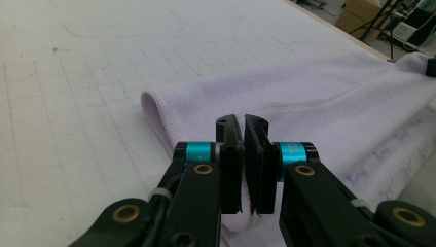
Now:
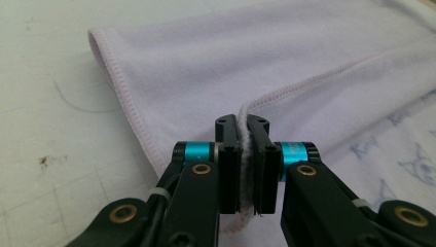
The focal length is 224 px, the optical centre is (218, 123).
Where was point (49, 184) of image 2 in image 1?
[57, 58]
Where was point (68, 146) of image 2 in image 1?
[68, 47]
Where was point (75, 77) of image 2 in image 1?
[76, 24]
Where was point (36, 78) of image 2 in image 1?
[53, 22]
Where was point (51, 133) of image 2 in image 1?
[60, 41]
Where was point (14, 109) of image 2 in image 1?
[40, 31]
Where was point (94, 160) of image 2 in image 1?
[82, 53]
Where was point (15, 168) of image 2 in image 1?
[40, 50]
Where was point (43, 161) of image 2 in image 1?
[54, 50]
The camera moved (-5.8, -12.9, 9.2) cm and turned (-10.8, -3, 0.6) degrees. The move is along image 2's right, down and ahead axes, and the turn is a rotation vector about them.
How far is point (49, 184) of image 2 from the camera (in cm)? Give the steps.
Match in image 1: (57, 58)
Lens distortion: small
Without the rotation = (57, 58) rotated by (10.8, 3, -0.6) degrees = (62, 14)
Shift in y = 14 - 184 = -170 px
Pixels from centre = 14 - 123 = -109 px
Depth = (focal length * move down - pixels from centre * move ahead) / shift = (224 * (-12.9) - (-109) * 9.2) / (-170) = (-2889.6 - (-1002.8)) / (-170) = -1886.8 / (-170) = 11.1 cm
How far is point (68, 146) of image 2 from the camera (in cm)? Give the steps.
Match in image 1: (68, 47)
Lens distortion: small
Without the rotation = (68, 47) rotated by (10.8, 3, -0.6) degrees = (72, 1)
Shift in y = 1 - 146 = -145 px
Pixels from centre = 1 - 123 = -122 px
Depth = (focal length * move down - pixels from centre * move ahead) / shift = (224 * (-12.9) - (-122) * 9.2) / (-145) = (-2889.6 - (-1122.4)) / (-145) = -1767.2 / (-145) = 12.2 cm
